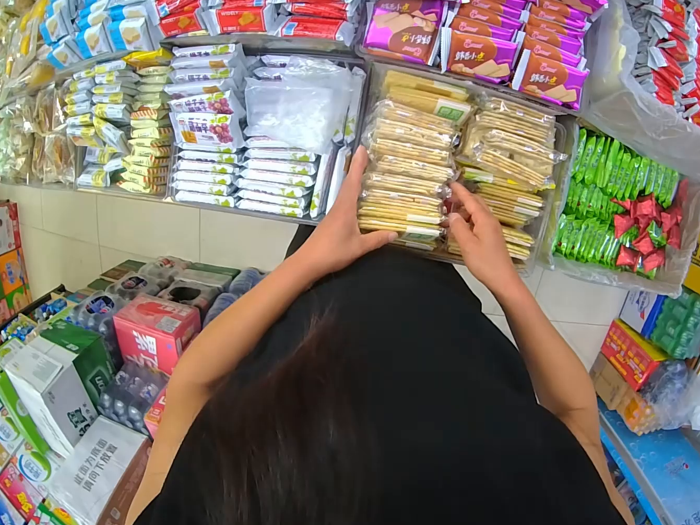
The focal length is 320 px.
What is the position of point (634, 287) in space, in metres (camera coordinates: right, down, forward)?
(0.552, 0.052, 0.443)

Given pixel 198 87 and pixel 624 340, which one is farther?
pixel 624 340

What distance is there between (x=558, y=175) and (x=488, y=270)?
0.219m

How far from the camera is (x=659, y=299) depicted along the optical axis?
105.4 cm

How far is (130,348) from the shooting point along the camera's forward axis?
88.9 centimetres

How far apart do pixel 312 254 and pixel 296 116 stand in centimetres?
18.3

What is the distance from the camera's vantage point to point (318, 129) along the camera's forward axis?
0.385 metres

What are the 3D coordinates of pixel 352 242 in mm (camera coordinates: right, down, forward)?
(3, -24, 375)

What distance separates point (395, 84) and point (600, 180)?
1.194 feet

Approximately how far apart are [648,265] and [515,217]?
17.68 inches

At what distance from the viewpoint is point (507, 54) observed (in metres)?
0.263

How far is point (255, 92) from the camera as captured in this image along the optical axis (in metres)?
0.346

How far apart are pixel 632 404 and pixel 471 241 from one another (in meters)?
1.693

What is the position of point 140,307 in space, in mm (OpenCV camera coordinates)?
(-725, 154, 925)

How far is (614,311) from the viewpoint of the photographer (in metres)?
1.345

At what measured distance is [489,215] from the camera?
35.2 centimetres

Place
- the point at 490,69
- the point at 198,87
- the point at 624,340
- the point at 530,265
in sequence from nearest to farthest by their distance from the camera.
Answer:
the point at 490,69, the point at 198,87, the point at 530,265, the point at 624,340

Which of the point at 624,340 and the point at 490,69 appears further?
the point at 624,340

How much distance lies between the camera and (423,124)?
365 mm

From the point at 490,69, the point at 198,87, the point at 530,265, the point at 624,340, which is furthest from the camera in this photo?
the point at 624,340

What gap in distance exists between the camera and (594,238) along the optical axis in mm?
508

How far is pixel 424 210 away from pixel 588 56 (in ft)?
1.052
